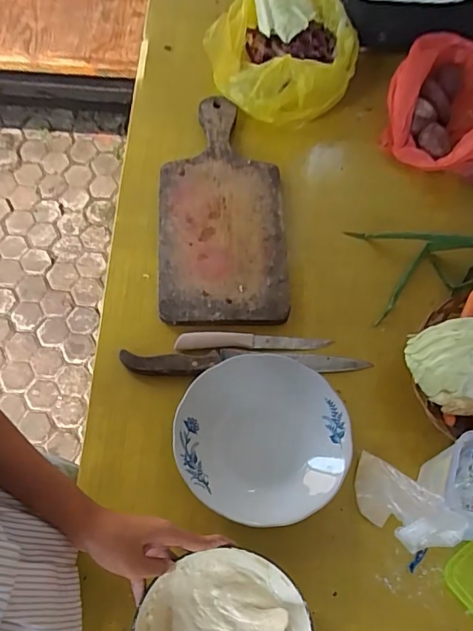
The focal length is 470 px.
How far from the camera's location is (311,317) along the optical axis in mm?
645

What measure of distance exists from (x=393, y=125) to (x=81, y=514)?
2.271 feet

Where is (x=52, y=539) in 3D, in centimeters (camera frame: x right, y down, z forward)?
(-16.9, 20.8, 38.0)

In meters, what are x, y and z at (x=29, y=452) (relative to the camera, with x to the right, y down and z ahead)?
(-0.181, 0.127, 0.385)

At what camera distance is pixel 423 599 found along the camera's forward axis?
448 mm

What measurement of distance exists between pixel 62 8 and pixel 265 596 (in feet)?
4.584

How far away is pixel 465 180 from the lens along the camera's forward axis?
0.779 m

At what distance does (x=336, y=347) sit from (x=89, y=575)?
406mm

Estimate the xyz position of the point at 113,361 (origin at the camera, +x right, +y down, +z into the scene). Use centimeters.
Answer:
(-15.5, 7.3, 58.8)

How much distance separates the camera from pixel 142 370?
22.27 inches

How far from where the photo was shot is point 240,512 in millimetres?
460

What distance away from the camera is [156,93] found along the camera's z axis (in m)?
0.859

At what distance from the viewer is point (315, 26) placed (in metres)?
0.848

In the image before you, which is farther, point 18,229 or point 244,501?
point 18,229

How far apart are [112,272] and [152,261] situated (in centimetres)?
5.5

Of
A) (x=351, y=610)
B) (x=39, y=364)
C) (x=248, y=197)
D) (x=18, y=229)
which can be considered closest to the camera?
(x=351, y=610)

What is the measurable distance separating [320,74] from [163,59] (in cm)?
25.5

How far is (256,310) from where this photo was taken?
62.3 centimetres

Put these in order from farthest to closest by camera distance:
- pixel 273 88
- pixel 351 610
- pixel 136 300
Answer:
pixel 273 88 > pixel 136 300 > pixel 351 610

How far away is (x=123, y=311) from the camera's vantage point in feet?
2.098

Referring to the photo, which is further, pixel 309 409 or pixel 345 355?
pixel 345 355

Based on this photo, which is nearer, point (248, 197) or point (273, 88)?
point (248, 197)

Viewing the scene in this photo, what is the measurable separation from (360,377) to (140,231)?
36.3 cm
